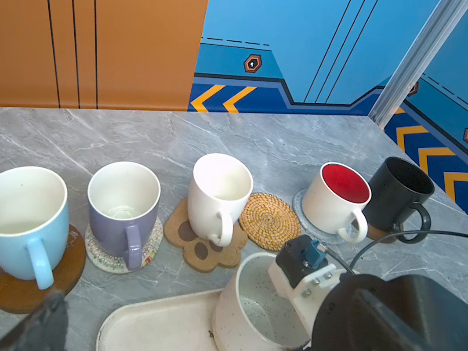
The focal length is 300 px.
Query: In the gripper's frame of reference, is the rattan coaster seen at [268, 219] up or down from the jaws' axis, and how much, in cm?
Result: 24.6 cm down.
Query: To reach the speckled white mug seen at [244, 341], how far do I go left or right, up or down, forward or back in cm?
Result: 3.6 cm to the right, 20.2 cm down, 11.1 cm forward.
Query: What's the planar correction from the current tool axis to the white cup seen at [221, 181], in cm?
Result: 2.2 cm to the right, 16.2 cm down.
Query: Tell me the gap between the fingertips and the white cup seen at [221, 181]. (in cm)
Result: ~34.9 cm.
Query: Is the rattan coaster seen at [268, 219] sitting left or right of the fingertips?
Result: Right.
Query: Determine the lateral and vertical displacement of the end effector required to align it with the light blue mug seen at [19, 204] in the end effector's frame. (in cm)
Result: 21.6 cm to the left, 12.8 cm down.
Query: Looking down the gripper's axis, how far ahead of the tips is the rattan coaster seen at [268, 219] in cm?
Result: ~32.6 cm.
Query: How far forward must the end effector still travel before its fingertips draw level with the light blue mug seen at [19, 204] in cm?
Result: ~21.5 cm.
